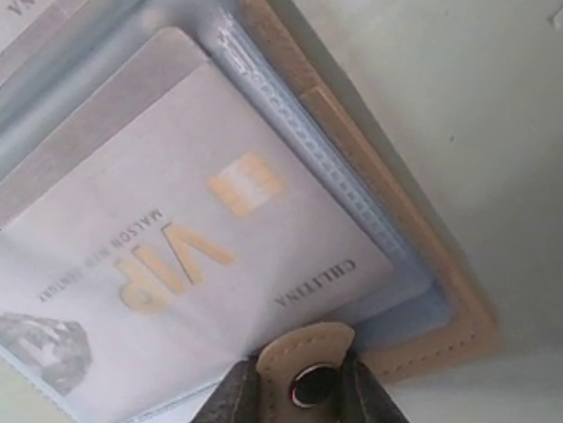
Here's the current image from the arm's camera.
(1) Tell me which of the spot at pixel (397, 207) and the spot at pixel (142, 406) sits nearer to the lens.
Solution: spot at pixel (397, 207)
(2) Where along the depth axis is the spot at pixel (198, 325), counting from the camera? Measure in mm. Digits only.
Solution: 142
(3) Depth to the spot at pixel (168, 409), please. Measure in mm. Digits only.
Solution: 159
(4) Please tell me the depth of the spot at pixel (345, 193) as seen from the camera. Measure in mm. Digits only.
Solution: 121
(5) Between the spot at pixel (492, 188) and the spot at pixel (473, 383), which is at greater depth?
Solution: spot at pixel (473, 383)
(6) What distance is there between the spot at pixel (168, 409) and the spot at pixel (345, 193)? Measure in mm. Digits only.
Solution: 69
